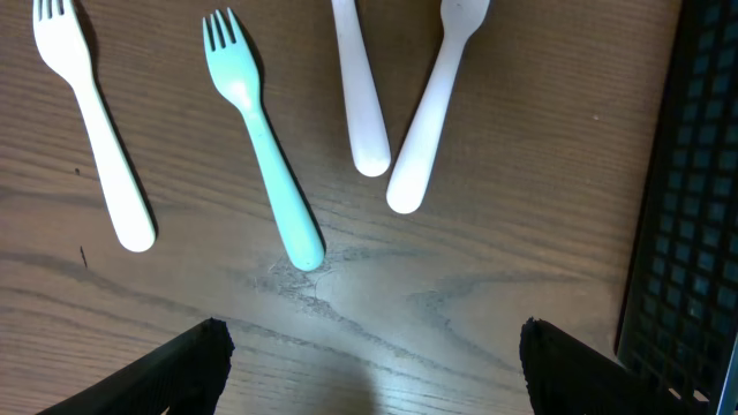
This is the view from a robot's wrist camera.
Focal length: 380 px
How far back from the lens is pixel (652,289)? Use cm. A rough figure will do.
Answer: around 22 cm
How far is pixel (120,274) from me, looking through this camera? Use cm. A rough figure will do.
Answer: around 24 cm
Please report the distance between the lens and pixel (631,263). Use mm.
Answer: around 239 mm
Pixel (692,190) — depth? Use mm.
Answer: around 201 mm
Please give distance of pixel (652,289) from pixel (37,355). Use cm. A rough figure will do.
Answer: around 40 cm
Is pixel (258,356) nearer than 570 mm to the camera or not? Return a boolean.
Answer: true
